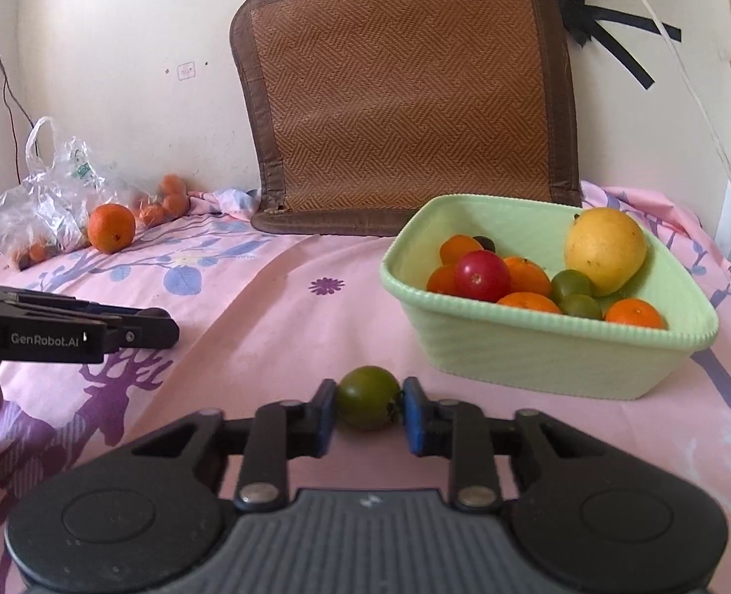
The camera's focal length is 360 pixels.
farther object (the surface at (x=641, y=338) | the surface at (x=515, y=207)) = surface at (x=515, y=207)
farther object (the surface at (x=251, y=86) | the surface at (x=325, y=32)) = surface at (x=251, y=86)
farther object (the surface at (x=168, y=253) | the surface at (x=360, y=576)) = surface at (x=168, y=253)
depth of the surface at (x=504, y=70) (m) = 0.314
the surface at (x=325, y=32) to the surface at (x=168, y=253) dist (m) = 0.305
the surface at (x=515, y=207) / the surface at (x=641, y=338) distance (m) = 0.175
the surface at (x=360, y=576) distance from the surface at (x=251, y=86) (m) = 0.495
